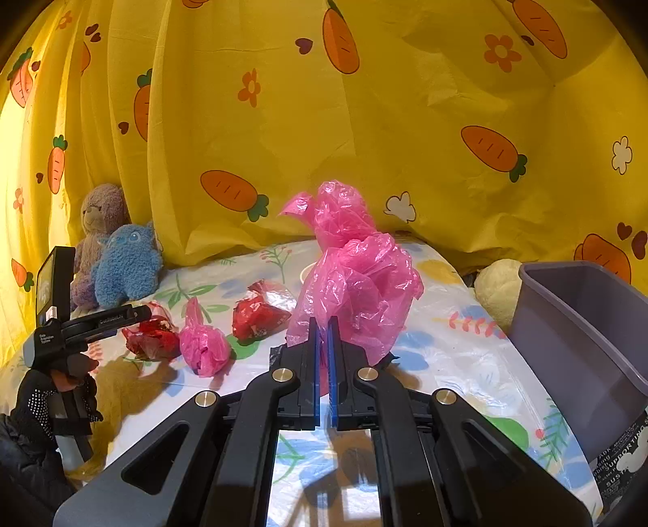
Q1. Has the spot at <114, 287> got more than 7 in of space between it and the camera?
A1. Yes

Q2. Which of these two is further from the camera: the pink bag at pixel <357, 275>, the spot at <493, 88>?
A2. The spot at <493, 88> lies farther out.

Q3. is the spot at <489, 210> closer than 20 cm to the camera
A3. No

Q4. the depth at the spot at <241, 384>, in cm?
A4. It's roughly 22.8 cm from the lens.

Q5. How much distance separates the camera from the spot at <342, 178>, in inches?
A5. It's about 15.4 in away.

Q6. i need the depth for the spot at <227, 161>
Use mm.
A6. Roughly 465 mm from the viewpoint.

